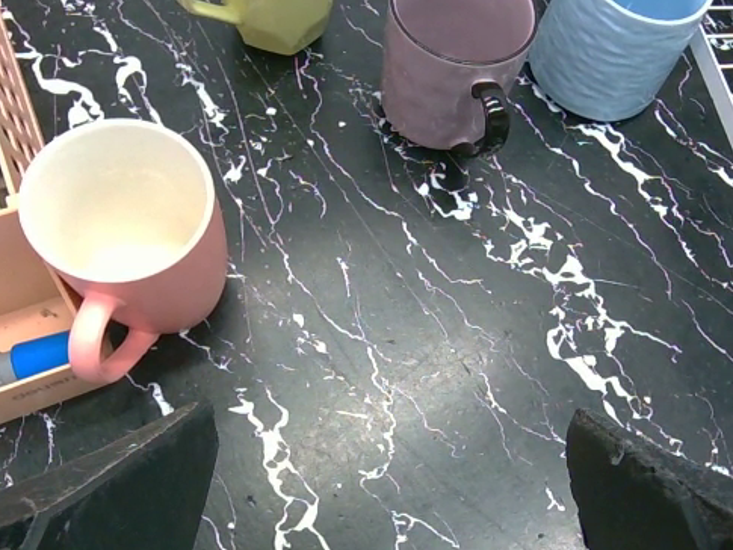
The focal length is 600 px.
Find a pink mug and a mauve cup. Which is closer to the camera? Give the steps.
Pink mug: pixel (120, 206), depth ≈ 30.1 cm
Mauve cup: pixel (458, 32), depth ≈ 38.9 cm
Depths: 30.1 < 38.9
Closer: pink mug
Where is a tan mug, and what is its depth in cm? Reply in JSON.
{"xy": [280, 15], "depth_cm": 37.6}
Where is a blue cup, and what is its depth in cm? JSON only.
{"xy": [612, 35], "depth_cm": 37.1}
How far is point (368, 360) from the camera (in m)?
0.356
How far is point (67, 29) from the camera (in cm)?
40.5
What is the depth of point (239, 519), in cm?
31.9
